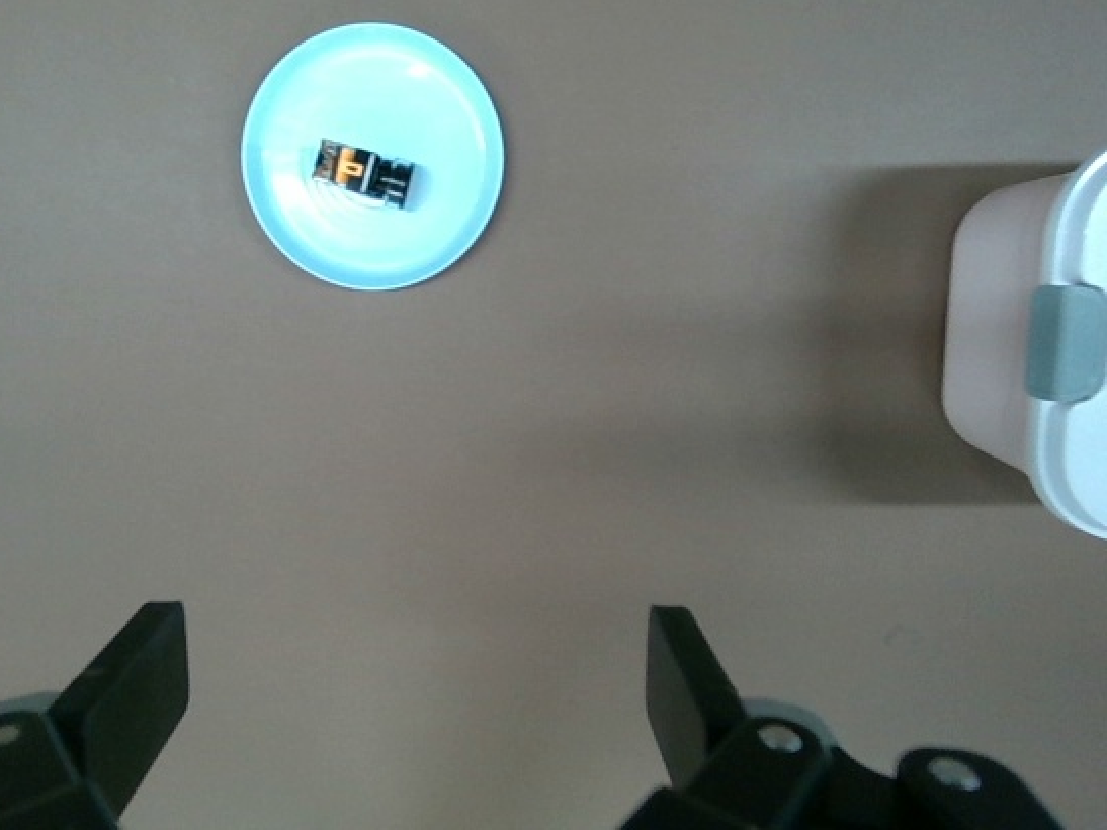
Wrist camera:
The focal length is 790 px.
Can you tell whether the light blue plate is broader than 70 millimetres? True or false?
True.

